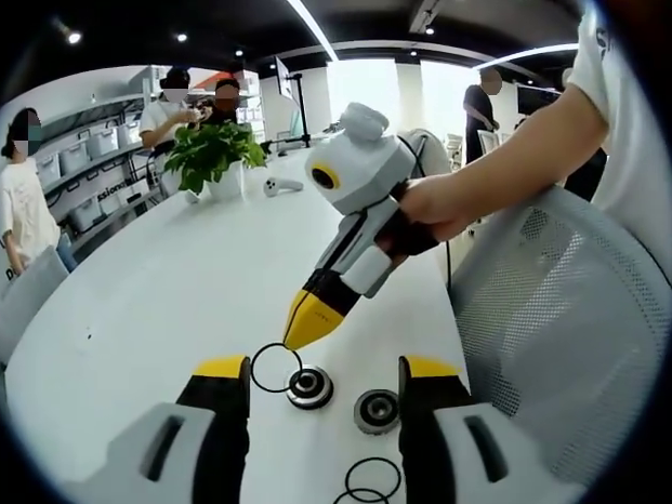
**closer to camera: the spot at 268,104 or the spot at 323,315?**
spot at 323,315

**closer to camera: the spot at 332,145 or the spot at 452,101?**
spot at 332,145

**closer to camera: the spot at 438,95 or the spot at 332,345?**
spot at 332,345

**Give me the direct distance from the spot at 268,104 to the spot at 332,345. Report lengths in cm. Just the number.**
593

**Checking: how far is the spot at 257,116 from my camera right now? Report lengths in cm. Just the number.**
386

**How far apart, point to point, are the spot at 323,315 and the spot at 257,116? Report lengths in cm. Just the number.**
492

